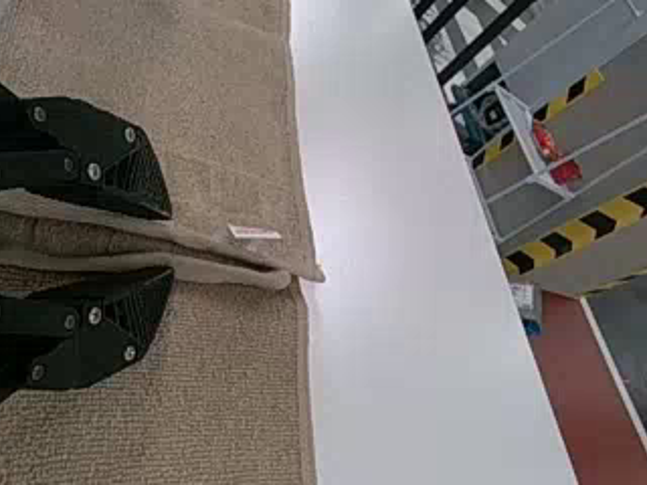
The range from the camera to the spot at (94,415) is 180 millimetres.
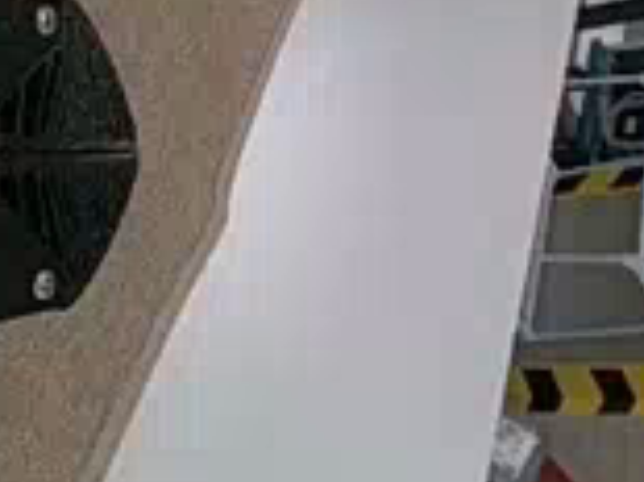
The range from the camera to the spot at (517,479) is 2112 millimetres.
